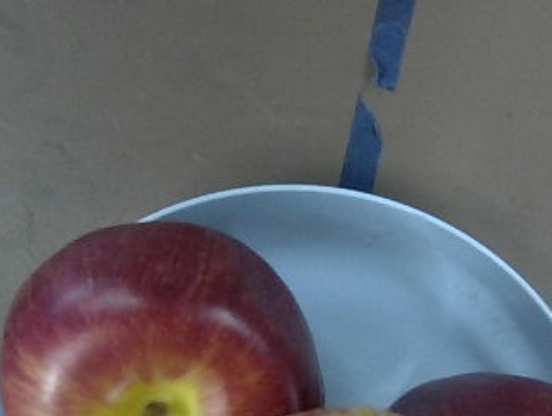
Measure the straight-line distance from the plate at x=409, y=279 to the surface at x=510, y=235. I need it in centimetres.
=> 3.4 centimeters
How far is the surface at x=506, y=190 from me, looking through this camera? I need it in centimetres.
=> 23.3 centimeters
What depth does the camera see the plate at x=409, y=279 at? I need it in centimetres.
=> 22.6 centimeters
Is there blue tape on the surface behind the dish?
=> Yes, there is blue tape on it.
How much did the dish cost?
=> Can't tell from the photo.
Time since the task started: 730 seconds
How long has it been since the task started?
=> 730 seconds
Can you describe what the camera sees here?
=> A shiny red apple with a yellow patch around its stem hollow sits on a pale, round dish, with parts of other items visible along the bottom edge. The dish rests on a plain brownish-grey surface. Two torn pieces of blue tape run up the surface behind it.
